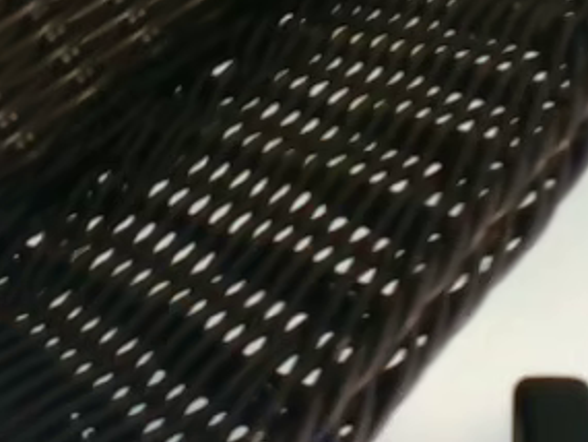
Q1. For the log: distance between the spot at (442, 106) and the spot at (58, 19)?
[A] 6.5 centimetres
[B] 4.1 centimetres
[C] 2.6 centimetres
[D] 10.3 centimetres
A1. A

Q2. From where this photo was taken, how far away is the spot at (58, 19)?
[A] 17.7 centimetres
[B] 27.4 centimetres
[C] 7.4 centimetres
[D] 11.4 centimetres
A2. A

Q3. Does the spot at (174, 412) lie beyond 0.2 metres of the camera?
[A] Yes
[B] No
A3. B

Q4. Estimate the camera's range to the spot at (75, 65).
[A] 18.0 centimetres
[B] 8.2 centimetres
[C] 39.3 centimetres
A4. A

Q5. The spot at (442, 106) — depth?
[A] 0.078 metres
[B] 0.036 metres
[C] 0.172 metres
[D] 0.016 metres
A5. C

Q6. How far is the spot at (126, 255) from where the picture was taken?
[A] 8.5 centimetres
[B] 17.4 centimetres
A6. B

